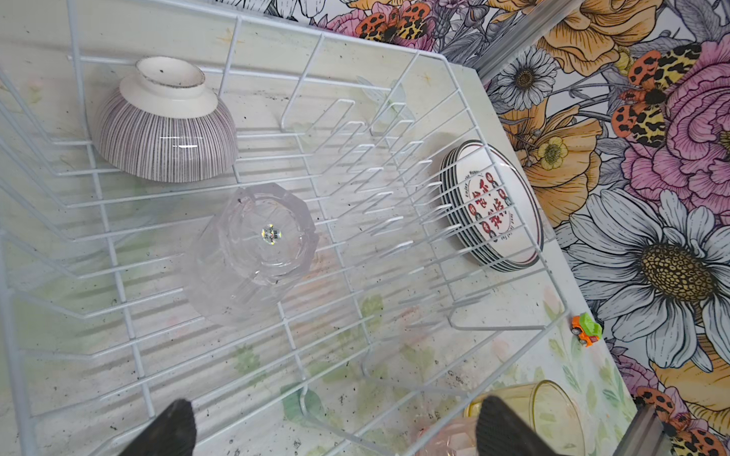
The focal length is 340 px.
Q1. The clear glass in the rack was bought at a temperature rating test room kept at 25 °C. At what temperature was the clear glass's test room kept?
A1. The test room was kept at 25 °C.

Q2. quick q: the upturned ribbed bowl located at (165, 139) under 100 mm from the cam?
A2. no

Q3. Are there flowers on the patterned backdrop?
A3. Yes, large flowers.

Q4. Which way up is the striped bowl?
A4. The striped bowl is upside down.

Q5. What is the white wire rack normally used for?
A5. It is normally used for holding dishes while they drain and dry.

Q6. Please determine how far apart point (139, 307) and the upturned ribbed bowl located at (165, 139) are. I need it in millimeters.
A6. roughly 124 mm

Q7. How far do you reckon the green-orange toy car located at (585, 328) is from point (559, 281) (millimeters)?
A7. roughly 85 mm

